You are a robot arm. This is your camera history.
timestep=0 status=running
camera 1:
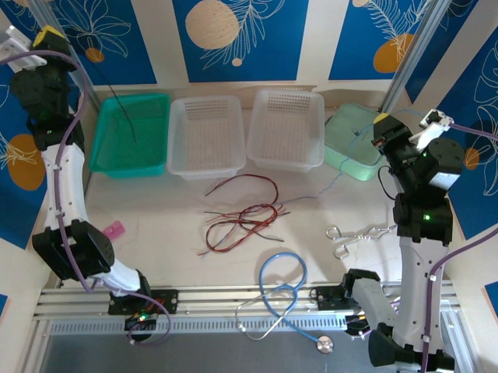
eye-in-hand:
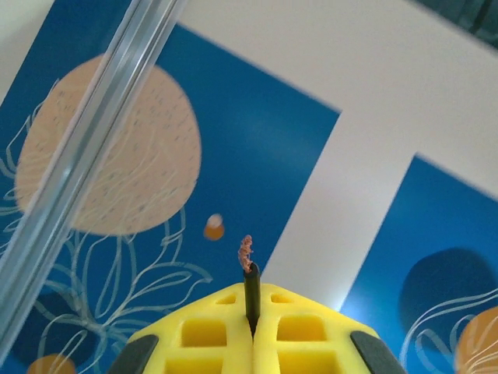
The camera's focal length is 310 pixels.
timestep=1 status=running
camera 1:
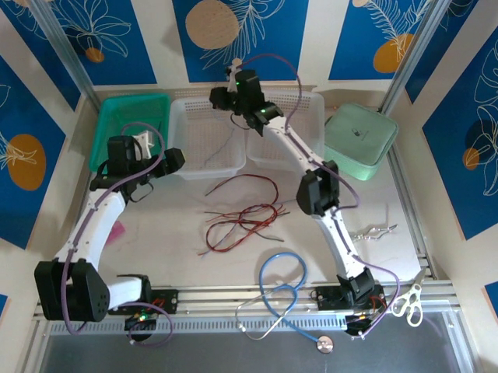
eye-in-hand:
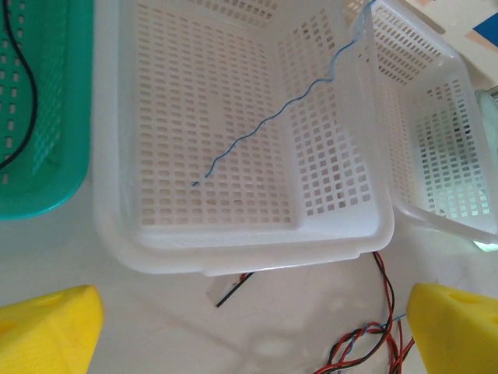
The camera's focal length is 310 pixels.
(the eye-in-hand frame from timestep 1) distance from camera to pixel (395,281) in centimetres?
43.0 centimetres
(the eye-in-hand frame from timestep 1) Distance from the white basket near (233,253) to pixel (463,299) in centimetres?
13.9 centimetres
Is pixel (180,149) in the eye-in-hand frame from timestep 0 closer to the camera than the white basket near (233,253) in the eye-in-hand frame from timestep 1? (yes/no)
No
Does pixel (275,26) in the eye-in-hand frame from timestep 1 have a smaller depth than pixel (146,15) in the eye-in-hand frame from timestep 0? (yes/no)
No
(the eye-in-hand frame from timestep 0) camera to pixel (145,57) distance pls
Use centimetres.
37.5 centimetres
